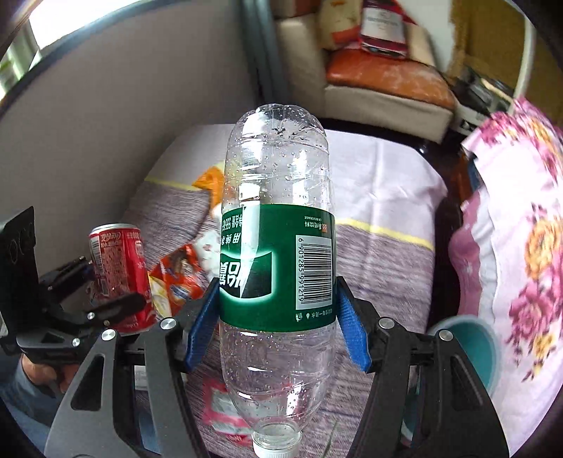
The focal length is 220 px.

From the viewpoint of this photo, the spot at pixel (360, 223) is 29 cm away.
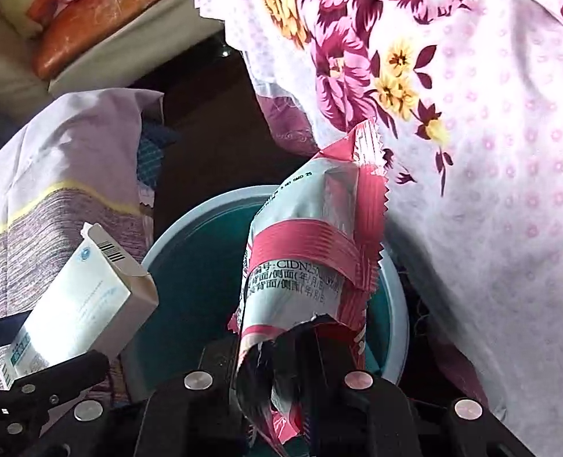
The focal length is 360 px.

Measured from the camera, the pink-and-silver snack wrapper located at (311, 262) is 9 cm away.
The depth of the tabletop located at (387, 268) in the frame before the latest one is 25 cm.
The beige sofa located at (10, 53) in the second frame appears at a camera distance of 81 cm.
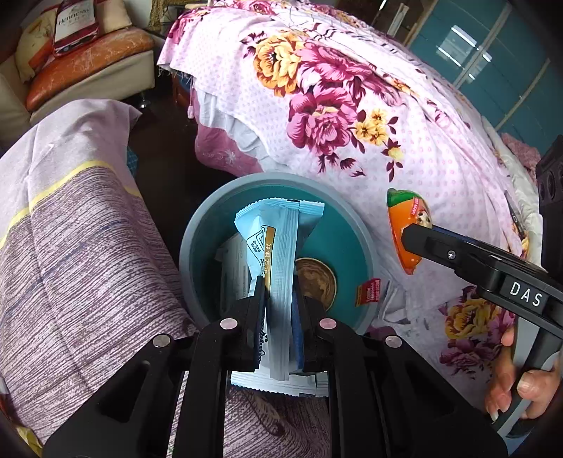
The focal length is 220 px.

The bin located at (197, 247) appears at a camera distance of 22 cm.
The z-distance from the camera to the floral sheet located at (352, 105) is 24 cm.
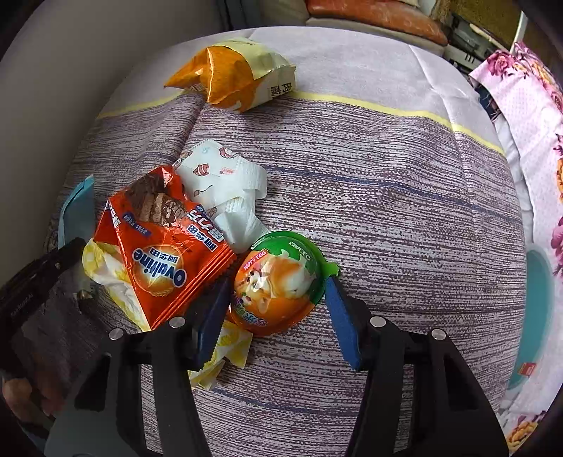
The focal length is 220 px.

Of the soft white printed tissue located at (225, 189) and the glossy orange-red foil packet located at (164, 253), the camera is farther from the soft white printed tissue.
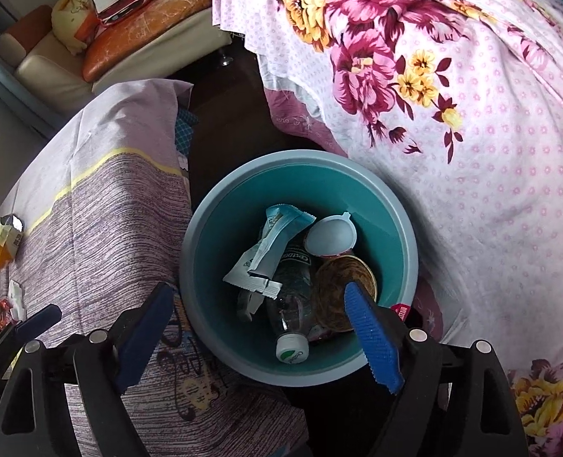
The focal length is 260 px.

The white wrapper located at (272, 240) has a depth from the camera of 27 cm.
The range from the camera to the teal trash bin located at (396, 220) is 23 cm.
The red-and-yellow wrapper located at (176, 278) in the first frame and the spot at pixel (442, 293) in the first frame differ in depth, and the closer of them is the red-and-yellow wrapper located at (176, 278) in the first frame.
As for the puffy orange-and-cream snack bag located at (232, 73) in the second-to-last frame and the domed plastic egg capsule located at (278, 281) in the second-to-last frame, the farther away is the puffy orange-and-cream snack bag.
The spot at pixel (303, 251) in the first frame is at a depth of 9 cm.
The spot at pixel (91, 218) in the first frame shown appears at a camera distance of 39 cm.
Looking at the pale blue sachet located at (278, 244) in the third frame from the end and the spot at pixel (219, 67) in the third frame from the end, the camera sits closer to the pale blue sachet located at (278, 244) in the third frame from the end.
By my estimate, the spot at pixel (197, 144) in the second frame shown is 107 cm from the camera.
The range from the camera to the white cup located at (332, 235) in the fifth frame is 34 cm.
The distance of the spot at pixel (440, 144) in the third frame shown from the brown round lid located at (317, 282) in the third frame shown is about 29 cm.
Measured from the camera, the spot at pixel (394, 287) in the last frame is 23 cm away.
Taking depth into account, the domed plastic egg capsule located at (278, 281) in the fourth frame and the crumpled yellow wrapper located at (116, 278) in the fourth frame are 11 cm apart.
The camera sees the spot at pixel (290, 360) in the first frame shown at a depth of 8 cm.
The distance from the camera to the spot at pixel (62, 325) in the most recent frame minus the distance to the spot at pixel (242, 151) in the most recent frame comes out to -69 cm.
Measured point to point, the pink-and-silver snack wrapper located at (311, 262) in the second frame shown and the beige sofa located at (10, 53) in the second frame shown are 128 cm apart.
